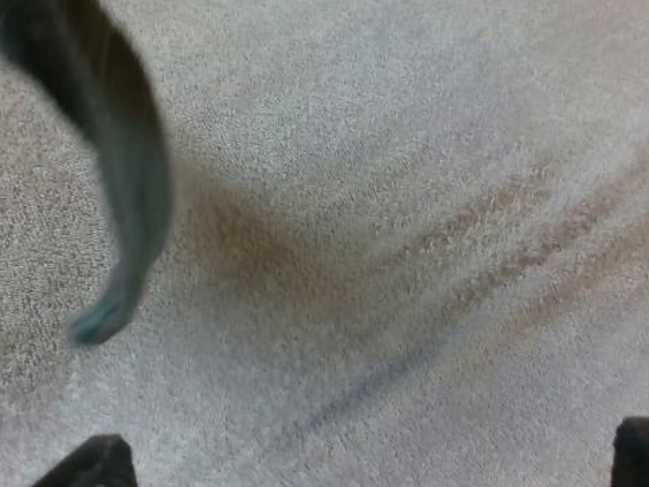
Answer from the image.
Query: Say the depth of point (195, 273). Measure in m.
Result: Approximately 0.408 meters.
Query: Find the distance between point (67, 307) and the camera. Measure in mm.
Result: Approximately 384 millimeters.
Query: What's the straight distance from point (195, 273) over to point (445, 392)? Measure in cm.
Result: Approximately 13.8 centimeters.
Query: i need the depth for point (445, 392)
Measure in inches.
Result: Approximately 15.9 inches.
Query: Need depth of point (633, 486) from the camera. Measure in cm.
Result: Approximately 9.2 centimeters.
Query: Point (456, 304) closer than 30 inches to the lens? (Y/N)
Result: Y.
